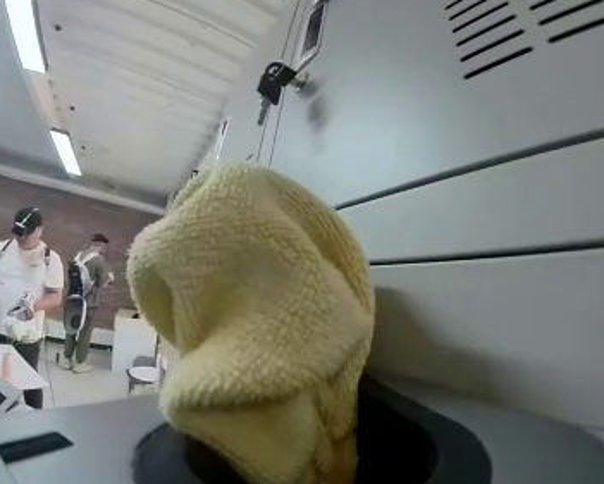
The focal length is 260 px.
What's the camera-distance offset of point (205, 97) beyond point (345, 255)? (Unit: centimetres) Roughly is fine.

Looks like 198 centimetres.

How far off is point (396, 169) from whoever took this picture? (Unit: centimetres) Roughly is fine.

Somewhere near 11 centimetres.

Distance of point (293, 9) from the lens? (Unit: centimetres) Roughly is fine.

Estimated at 33 centimetres.

